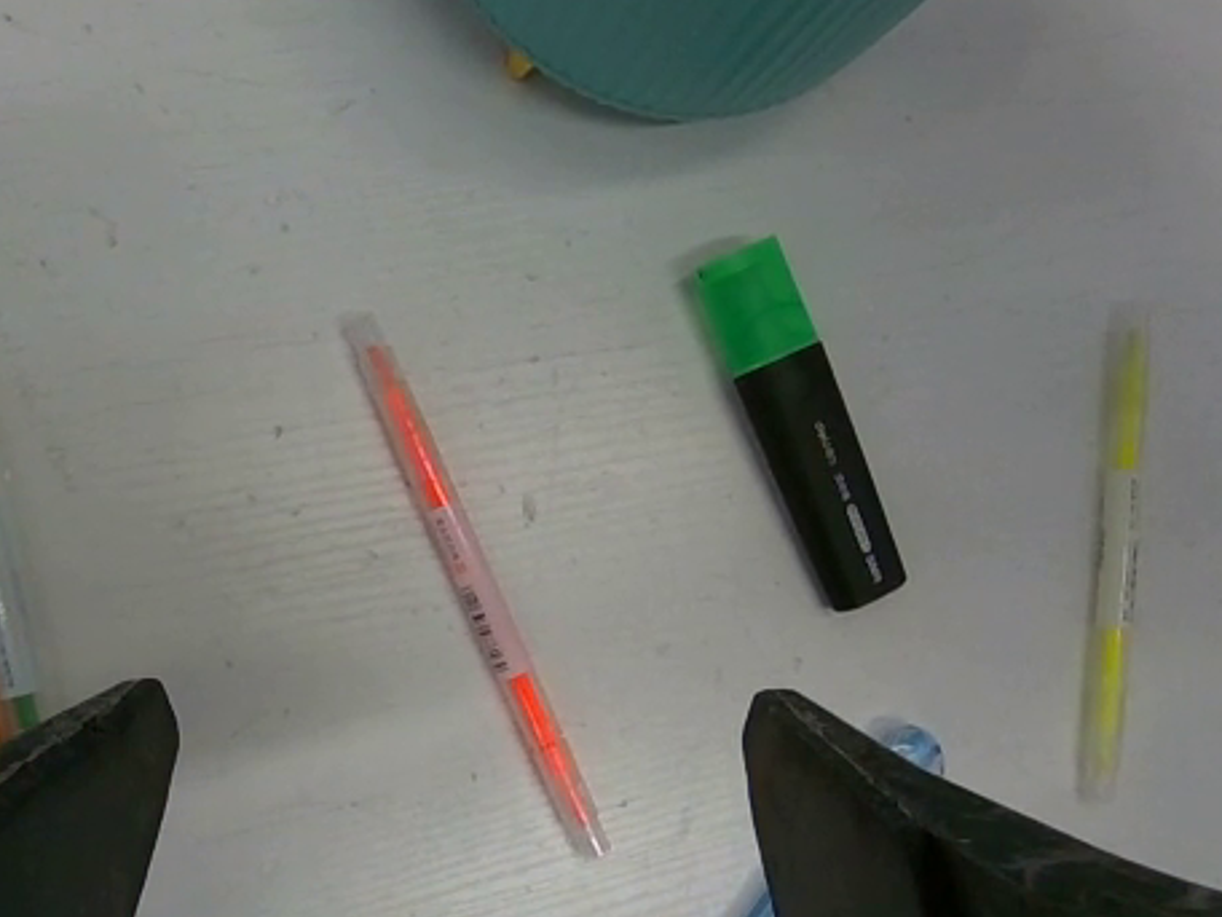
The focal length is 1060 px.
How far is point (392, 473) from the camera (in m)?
0.28
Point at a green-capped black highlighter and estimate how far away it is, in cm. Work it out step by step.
Position in the image: (759, 320)
Edges: (732, 255), (876, 599)
Size in the image = sqrt((876 - 732)^2 + (599 - 255)^2) = 373 px
Actual size: about 10.3 cm
Distance from the camera = focal length * actual size / size in the image = 1060 * 10.3 / 373 = 29.3 cm
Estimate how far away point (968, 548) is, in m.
0.32
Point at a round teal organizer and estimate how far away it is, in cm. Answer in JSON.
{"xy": [676, 30], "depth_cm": 23.3}
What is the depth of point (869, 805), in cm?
10.1
